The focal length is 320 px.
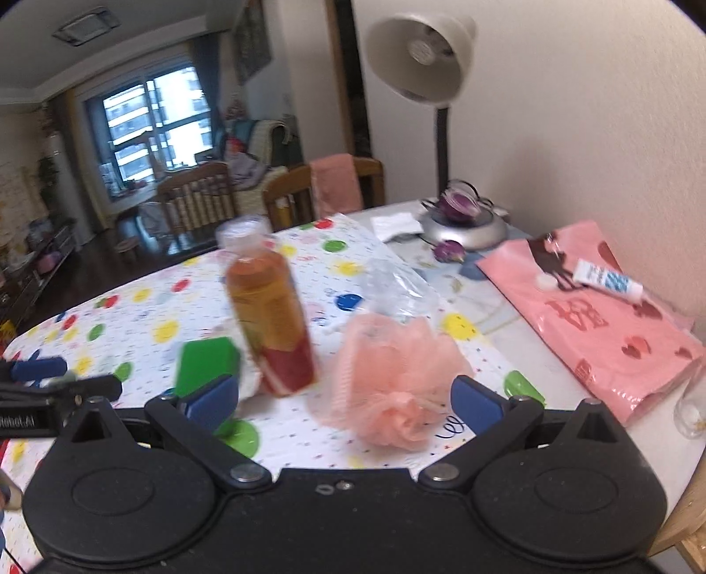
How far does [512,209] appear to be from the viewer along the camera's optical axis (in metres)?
0.654

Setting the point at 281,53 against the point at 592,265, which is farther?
the point at 281,53

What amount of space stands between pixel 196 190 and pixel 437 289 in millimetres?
1696

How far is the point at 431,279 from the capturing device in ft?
1.560

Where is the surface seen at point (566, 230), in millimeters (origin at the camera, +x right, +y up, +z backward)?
(373, 122, -457)

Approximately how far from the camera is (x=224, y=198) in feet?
5.767

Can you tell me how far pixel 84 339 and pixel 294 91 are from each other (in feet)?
6.203

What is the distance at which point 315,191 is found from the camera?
110.3cm

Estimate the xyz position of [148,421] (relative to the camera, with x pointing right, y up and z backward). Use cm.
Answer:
(-5.5, -3.3, -7.6)

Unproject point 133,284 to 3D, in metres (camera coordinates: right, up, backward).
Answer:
(-0.464, 0.040, -0.617)

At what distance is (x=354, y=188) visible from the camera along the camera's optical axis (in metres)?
1.109

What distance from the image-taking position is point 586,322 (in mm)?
330

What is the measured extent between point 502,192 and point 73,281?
3.789 meters

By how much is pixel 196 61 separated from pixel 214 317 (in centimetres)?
480.5

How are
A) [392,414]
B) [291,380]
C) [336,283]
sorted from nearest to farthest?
[392,414] < [291,380] < [336,283]

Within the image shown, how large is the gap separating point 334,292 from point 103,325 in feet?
1.474

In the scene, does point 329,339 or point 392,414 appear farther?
point 329,339

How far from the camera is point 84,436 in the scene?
0.201ft

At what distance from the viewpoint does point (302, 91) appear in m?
1.766

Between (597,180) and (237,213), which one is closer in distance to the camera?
(597,180)

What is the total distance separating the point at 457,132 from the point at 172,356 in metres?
0.792

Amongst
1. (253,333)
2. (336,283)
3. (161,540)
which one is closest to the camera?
(161,540)

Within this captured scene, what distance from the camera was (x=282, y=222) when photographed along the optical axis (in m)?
1.068
